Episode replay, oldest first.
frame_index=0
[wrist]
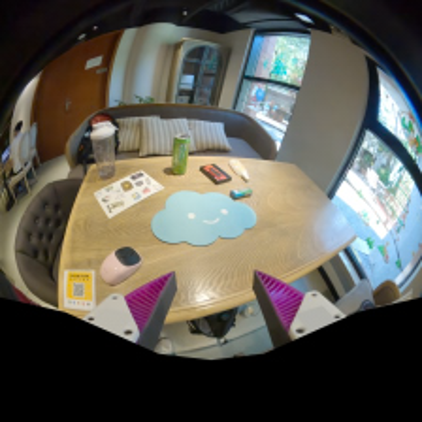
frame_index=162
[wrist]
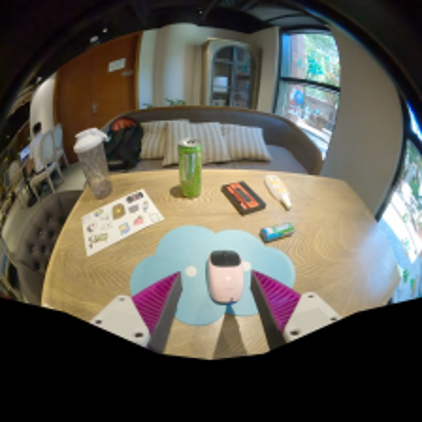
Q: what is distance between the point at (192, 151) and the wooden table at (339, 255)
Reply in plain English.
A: Approximately 45.4 cm.
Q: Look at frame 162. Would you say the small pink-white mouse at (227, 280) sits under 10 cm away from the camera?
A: no
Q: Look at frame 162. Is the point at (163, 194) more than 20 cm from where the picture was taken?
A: yes
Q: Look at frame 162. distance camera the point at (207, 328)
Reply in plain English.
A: 21.3 cm from the camera.
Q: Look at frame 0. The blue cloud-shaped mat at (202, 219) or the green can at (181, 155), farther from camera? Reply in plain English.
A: The green can is further away.
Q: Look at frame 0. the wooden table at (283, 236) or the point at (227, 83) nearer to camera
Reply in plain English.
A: The wooden table at (283, 236) is nearer.
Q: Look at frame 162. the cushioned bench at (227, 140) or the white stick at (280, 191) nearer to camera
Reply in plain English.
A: The white stick is nearer the lens.
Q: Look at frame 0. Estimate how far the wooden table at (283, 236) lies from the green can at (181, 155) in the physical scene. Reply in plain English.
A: They're about 43.7 cm apart.
